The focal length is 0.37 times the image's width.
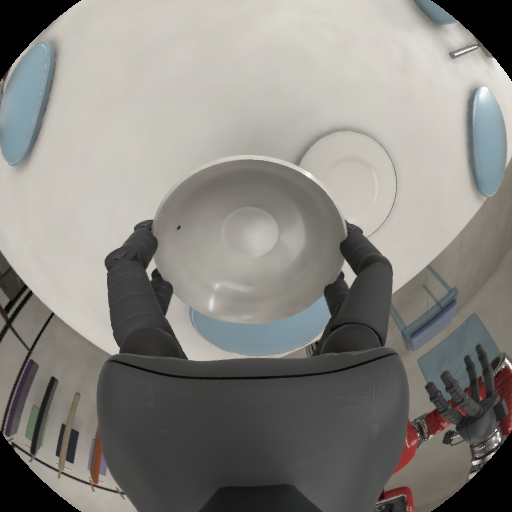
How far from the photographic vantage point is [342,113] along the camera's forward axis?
146 mm

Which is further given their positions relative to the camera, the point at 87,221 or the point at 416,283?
the point at 416,283

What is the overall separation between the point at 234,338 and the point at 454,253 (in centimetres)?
239.1

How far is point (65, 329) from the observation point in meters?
1.742

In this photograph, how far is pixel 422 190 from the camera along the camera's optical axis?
18.9 centimetres

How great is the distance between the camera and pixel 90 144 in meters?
0.141

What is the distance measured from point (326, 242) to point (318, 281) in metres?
0.029

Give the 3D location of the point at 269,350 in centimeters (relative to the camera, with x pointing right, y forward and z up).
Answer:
(2.8, 35.5, -19.7)

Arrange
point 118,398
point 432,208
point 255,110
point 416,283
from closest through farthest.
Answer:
1. point 118,398
2. point 255,110
3. point 432,208
4. point 416,283

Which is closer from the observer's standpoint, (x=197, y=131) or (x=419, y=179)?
(x=197, y=131)

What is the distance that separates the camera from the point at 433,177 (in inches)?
6.90

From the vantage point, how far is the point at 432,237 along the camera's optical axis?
9.24 inches

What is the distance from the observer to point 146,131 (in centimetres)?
14.9

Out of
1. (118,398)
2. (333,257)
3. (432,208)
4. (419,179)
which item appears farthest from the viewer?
(432,208)

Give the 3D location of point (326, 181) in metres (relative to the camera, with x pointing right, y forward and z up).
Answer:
(0.078, 0.187, 0.083)

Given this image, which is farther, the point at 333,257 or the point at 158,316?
the point at 333,257

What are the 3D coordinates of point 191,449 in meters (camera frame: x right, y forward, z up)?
(-0.010, 0.016, -0.030)

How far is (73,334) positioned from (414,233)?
3889 mm

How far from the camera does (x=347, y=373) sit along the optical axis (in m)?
0.030

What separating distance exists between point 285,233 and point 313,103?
0.480 ft

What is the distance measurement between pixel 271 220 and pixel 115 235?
0.231 meters

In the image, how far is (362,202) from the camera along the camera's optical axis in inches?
7.86

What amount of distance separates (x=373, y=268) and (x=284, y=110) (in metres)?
0.174
